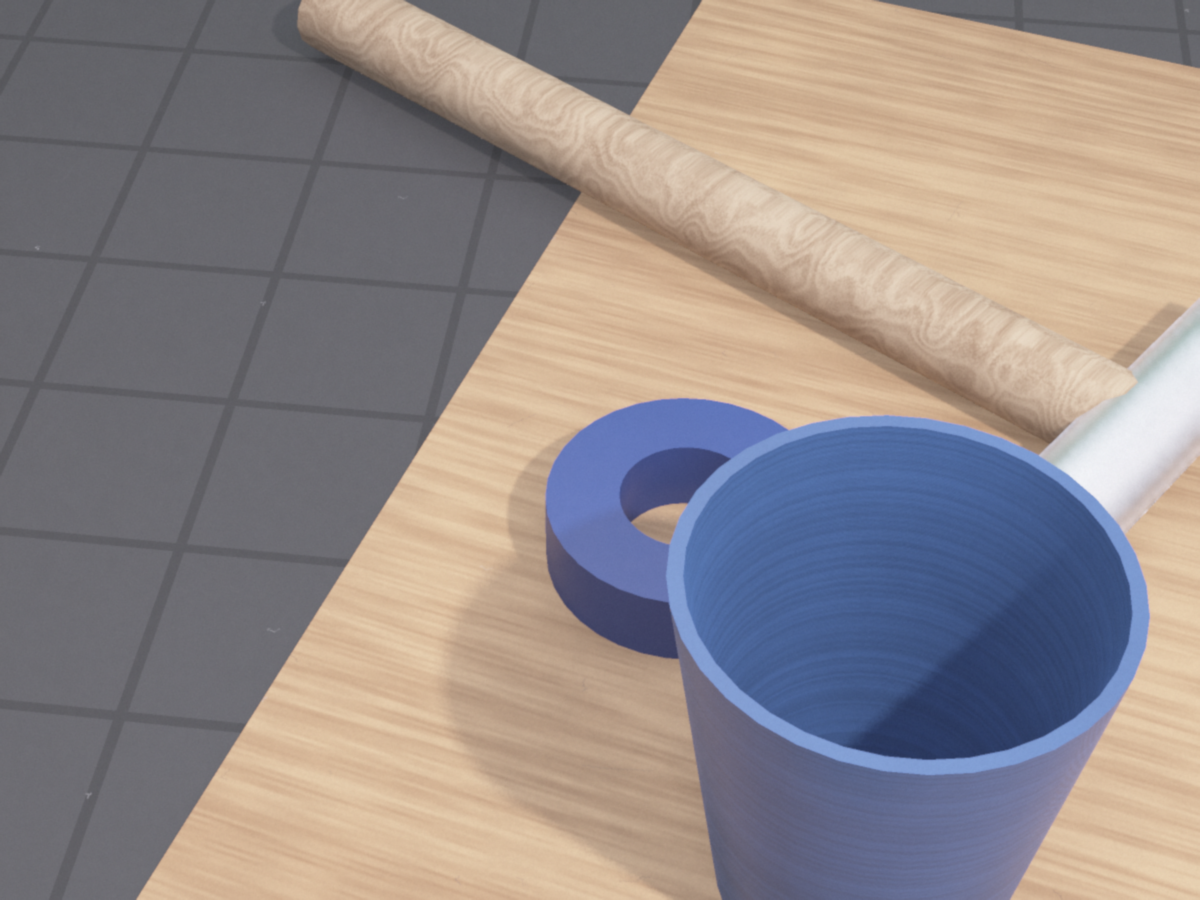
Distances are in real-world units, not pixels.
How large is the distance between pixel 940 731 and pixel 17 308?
0.894 ft

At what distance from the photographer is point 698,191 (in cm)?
55.9

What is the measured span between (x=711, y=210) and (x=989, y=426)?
0.305 ft

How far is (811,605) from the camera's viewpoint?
0.425m

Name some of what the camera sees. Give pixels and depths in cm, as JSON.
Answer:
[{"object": "cup", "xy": [895, 653], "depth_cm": 43.4}]

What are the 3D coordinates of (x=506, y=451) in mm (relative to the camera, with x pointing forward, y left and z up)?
(522, 23, 0)

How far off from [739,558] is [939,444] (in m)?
0.044

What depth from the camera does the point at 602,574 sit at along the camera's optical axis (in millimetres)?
468

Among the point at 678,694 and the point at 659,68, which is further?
the point at 659,68

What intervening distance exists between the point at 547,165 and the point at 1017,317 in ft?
0.468

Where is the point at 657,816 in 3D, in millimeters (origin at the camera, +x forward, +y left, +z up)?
(444, -12, -77)

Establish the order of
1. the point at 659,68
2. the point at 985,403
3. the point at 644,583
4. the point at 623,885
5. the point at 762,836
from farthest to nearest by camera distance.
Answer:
the point at 659,68
the point at 985,403
the point at 644,583
the point at 623,885
the point at 762,836

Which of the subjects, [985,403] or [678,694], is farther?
[985,403]

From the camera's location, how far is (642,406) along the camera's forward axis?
0.506 m

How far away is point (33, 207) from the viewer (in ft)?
1.938

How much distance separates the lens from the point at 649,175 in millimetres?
566

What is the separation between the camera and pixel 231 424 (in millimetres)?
529

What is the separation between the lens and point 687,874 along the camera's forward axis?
0.434 metres
